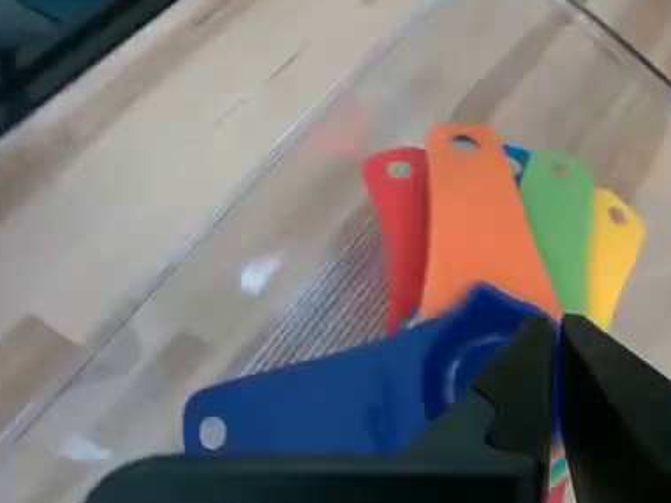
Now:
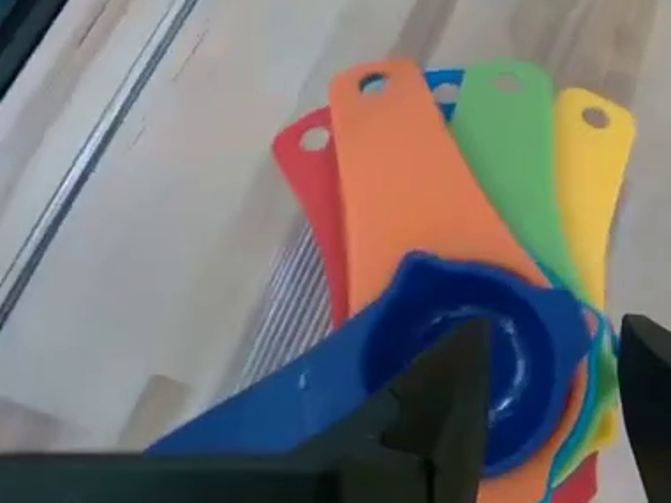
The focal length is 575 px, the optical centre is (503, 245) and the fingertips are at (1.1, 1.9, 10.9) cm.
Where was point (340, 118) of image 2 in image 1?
[435, 163]
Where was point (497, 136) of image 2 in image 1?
[550, 211]
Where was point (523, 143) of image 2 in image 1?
[568, 222]
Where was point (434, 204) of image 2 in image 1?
[500, 251]
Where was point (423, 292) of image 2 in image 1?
[481, 317]
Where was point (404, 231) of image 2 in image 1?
[474, 265]
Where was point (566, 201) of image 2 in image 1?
[591, 275]
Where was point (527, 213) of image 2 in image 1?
[566, 276]
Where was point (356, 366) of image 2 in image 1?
[418, 367]
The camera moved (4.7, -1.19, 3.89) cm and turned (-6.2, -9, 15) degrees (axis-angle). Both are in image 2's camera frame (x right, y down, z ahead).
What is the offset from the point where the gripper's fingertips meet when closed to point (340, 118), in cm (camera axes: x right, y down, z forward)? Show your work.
In image 1: (435, 163)
Lens distortion: small
Without the rotation = (435, 163) rotated by (6.2, 9, -15) degrees = (497, 109)
Shift in x = 497 - 340 = 157 px
Pixels from centre = 497 - 503 = -6 px
Depth = (focal length × move right - pixels from centre × move ahead) / shift = (575 × 4.7 - (-6) × 3.89) / 157 = (2702.5 - (-23.34)) / 157 = 2725.84 / 157 = 17.4 cm
Right of the camera = (x - centre x) × depth / focal length = (340 - 503) × 17.4 / 575 = -4.9 cm
Down from the camera = (y - centre y) × depth / focal length = (118 - 245) × 17.4 / 575 = -3.8 cm
Offset = (right, down, depth) - fingertips = (-4.9, -3.8, 17.4) - (1.1, 1.9, 10.9) = (-6.0, -5.7, 6.5) cm
If I closed now, would that point be between the fingertips? no
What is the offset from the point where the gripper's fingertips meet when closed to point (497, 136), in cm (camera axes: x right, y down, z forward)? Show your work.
In image 1: (550, 211)
Lens distortion: small
Without the rotation = (550, 211) rotated by (6.2, 9, -15) degrees = (624, 123)
Shift in x = 624 - 497 = 127 px
Pixels from centre = 624 - 503 = 121 px
Depth = (focal length × move right - pixels from centre × move ahead) / shift = (575 × 4.7 - 121 × 3.89) / 127 = (2702.5 - 470.69) / 127 = 2231.81 / 127 = 17.6 cm
Right of the camera = (x - centre x) × depth / focal length = (497 - 503) × 17.6 / 575 = -0.2 cm
Down from the camera = (y - centre y) × depth / focal length = (136 - 245) × 17.6 / 575 = -3.3 cm
Offset = (right, down, depth) - fingertips = (-0.2, -3.3, 17.6) - (1.1, 1.9, 10.9) = (-1.3, -5.2, 6.7) cm
If I closed now, would that point be between the fingertips? no
